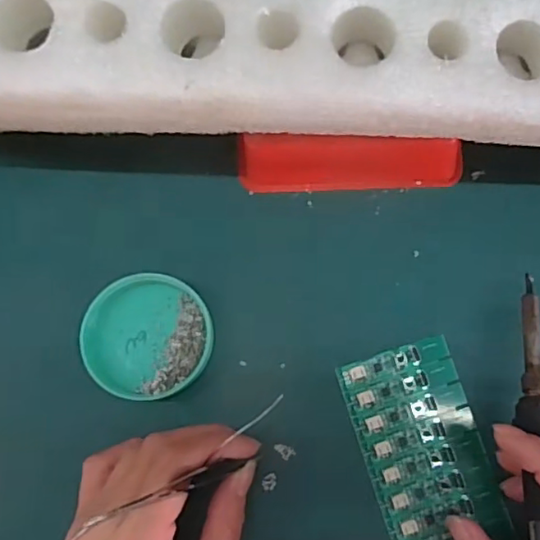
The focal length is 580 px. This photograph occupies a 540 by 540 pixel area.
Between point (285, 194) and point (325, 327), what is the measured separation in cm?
8.2

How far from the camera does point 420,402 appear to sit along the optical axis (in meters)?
0.301

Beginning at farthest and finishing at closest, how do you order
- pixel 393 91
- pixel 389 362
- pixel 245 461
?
pixel 389 362, pixel 245 461, pixel 393 91

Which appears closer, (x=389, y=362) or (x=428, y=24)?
(x=428, y=24)

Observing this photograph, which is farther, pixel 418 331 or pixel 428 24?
pixel 418 331

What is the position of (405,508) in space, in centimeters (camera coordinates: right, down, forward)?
(7.1, 12.5, 28.8)

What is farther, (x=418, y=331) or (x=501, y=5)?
(x=418, y=331)

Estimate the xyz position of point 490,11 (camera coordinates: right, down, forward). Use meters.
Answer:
(0.094, -0.109, 0.240)

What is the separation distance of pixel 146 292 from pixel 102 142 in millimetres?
102

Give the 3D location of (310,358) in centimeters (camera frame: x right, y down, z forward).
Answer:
(2.3, 4.9, 31.6)

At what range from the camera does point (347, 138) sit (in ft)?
1.005

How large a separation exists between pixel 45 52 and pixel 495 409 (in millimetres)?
267

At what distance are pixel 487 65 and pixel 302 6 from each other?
8.1 centimetres

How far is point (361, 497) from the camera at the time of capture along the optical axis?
11.62 inches

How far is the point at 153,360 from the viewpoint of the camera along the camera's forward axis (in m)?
0.324

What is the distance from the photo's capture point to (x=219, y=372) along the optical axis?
32.4cm

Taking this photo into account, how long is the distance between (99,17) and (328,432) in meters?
0.220

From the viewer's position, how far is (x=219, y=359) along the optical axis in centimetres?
32.5

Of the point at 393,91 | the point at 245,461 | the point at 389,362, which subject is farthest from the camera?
the point at 389,362

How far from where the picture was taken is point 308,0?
0.810ft

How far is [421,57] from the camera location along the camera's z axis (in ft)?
0.787

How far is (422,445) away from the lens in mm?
295

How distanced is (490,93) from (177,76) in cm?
12.9
